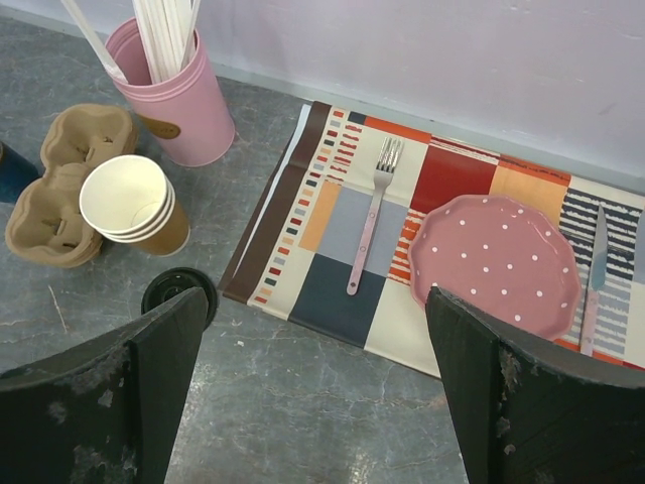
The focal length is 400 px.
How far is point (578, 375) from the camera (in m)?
0.07
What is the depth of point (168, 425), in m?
0.11
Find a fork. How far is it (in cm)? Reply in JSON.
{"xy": [393, 146], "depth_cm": 53.3}
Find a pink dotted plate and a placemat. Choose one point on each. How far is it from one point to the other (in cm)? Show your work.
Pink dotted plate: at (491, 249), depth ≈ 47.6 cm
Placemat: at (289, 267), depth ≈ 48.5 cm
Gap in the image plane ≈ 24.6 cm
Depth gap = 48.5 - 47.6 = 0.9 cm
Total distance = √(gap in the image plane² + depth gap²) = √(24.6² + 0.9²) = 24.6 cm
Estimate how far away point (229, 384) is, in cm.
44.1
